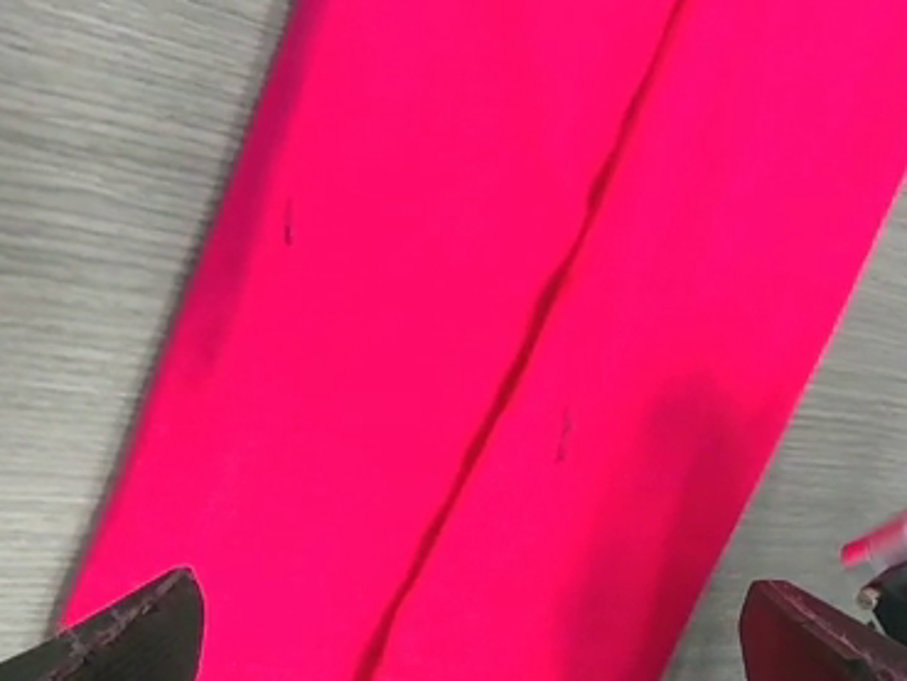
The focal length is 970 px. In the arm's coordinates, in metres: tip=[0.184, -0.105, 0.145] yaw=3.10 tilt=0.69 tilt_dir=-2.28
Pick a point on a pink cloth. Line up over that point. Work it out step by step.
Pink cloth: at (583, 138)
Going straight down, the gripper lands at: (261, 395)
Gap right in the picture ≈ 0.097 m
Gap up in the picture ≈ 0.065 m
Picture right, in the arm's axes = (cos(yaw), sin(yaw)) = (cos(3.10), sin(3.10)) = (-0.999, 0.042)
Picture up, in the arm's axes = (-sin(yaw), cos(yaw)) = (-0.042, -0.999)
Move = gap right × picture right + gap up × picture up = 0.097 × (-0.999, 0.042) + 0.065 × (-0.042, -0.999) = (-0.100, -0.061) m
Target = tip + move = (0.184, -0.105) + (-0.100, -0.061) = (0.084, -0.166) m
Distance to move = √((-0.100)² + (-0.061)²) = 0.117 m
Lined up to begin with (within 0.02 m)? 0.117 ≥ 0.02, so no
